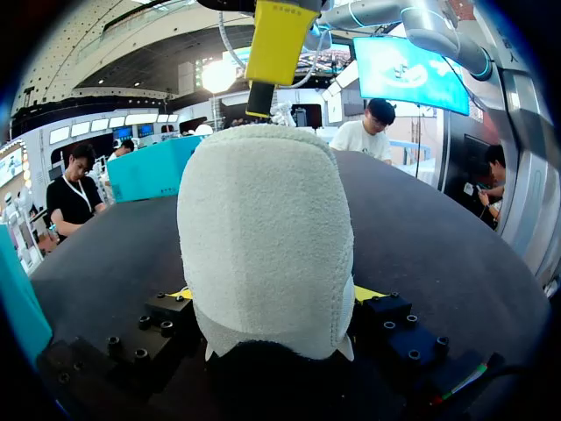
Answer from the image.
point [400, 124] or point [158, 256] in front: point [158, 256]
range offset point [379, 164] behind point [358, 172] (centimetres): 11
depth at point [419, 303] (centimetres): 11
closer one (point [376, 72], point [354, 191]): point [354, 191]
